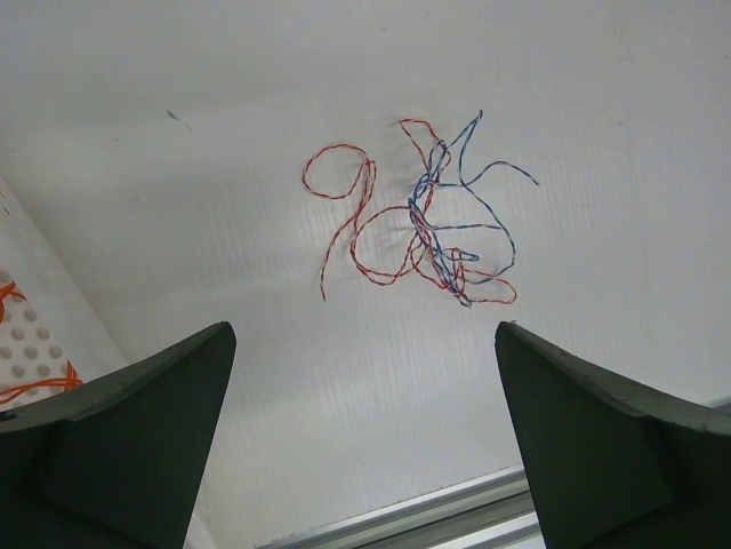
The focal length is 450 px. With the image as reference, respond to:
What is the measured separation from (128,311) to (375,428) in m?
0.171

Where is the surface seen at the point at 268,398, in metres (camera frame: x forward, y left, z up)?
(0.283, 0.054, -0.071)

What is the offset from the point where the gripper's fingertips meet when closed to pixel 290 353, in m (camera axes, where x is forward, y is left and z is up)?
(0.132, 0.038, -0.025)

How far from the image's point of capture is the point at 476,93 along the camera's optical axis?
28.0 centimetres

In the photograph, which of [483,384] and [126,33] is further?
[483,384]

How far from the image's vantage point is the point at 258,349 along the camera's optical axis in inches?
10.93

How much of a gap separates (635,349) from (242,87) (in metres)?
0.328

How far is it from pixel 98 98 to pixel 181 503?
231mm

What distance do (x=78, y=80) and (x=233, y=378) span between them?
0.190 m

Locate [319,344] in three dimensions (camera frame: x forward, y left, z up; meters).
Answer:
(0.284, 0.022, -0.037)

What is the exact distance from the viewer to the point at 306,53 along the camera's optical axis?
260mm

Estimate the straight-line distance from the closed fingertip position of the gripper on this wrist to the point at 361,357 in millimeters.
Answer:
143

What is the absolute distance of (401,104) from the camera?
0.273 meters

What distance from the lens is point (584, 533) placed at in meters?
0.088

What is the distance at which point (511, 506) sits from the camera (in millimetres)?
326

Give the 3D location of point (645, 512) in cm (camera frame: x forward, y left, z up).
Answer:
(6.8, -4.6, -3.5)

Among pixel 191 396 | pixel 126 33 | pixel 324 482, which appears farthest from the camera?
pixel 324 482

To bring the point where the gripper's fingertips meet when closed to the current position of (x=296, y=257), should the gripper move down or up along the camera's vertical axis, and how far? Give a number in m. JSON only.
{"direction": "up", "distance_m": 0.035}

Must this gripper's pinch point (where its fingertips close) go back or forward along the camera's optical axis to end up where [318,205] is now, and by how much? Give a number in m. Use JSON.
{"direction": "forward", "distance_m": 0.123}

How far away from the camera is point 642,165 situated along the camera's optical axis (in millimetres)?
305

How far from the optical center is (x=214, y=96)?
0.256 metres

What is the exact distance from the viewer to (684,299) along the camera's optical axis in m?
0.325

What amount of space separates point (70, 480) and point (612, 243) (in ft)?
1.106

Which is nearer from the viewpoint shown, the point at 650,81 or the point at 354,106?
the point at 354,106

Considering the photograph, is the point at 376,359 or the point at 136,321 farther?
the point at 376,359

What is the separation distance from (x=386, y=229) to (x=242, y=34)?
5.54 inches

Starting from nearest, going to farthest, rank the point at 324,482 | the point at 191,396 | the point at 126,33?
1. the point at 191,396
2. the point at 126,33
3. the point at 324,482
